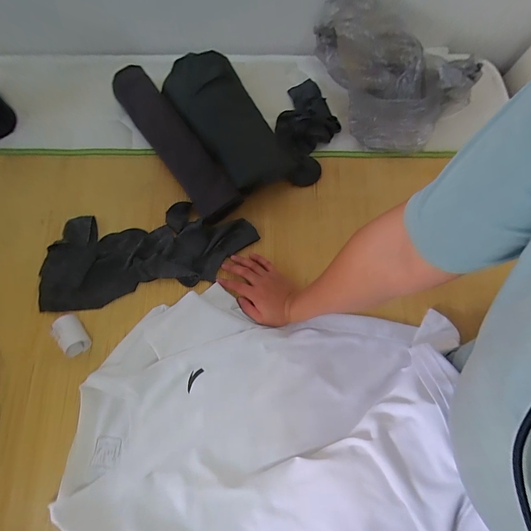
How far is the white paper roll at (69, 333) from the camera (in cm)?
49.4
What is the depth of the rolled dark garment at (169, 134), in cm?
60.3
